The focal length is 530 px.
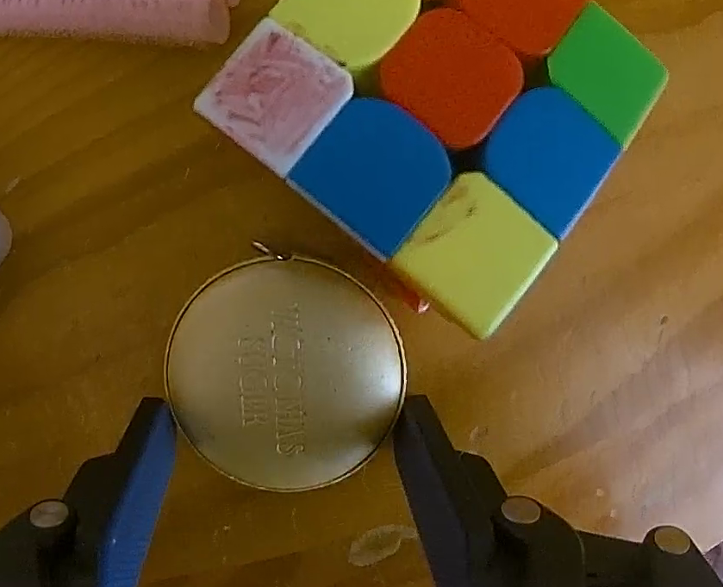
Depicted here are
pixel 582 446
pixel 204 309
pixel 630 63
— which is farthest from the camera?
pixel 582 446

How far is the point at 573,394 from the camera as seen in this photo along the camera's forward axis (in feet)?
0.433

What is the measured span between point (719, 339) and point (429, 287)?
11.6cm

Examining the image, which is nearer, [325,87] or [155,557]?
[325,87]

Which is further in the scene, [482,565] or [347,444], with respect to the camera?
[347,444]

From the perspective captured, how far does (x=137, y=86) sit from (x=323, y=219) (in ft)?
0.201

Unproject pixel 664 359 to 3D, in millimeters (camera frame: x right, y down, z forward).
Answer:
(86, 19, 132)

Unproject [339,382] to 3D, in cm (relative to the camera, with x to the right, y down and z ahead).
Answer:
(-0.5, 1.9, 11.2)

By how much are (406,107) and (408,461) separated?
75 millimetres

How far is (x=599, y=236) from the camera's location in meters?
0.129

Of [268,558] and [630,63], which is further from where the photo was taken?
[268,558]

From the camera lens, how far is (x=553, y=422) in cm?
13.3

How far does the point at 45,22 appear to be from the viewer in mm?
104

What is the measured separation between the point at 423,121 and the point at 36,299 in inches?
4.58

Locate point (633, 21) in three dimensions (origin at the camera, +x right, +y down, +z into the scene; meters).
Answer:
(0.081, -0.075, 0.124)

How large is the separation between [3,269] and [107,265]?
0.116 ft

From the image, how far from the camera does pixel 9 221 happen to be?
125mm

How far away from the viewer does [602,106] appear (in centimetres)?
7.1

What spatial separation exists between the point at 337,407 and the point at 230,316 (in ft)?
0.098

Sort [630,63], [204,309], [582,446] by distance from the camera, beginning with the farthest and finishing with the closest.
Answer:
[582,446] → [204,309] → [630,63]

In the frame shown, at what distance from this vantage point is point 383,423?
115 mm

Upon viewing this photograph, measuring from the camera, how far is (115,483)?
3.18 inches

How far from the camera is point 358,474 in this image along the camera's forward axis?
133 millimetres
